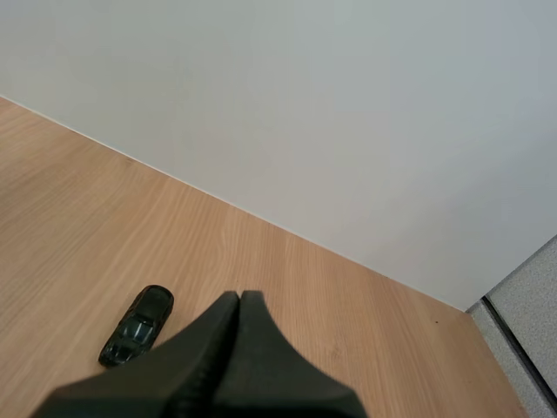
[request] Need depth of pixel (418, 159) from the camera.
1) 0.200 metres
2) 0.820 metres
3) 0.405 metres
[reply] 3) 0.405 metres
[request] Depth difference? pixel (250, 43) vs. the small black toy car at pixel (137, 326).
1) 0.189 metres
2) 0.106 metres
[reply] 2) 0.106 metres
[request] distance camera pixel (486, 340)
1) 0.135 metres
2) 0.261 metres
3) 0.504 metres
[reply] 3) 0.504 metres
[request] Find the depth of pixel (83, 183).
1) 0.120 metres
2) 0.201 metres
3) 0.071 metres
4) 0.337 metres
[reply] 4) 0.337 metres
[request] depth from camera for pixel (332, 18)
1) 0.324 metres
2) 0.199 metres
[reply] 1) 0.324 metres
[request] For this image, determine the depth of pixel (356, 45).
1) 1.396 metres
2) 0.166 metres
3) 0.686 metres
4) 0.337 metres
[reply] 4) 0.337 metres
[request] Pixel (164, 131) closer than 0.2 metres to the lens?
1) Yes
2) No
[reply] 2) No
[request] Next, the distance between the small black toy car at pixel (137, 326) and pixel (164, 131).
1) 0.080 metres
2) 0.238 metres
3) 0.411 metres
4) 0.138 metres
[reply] 2) 0.238 metres
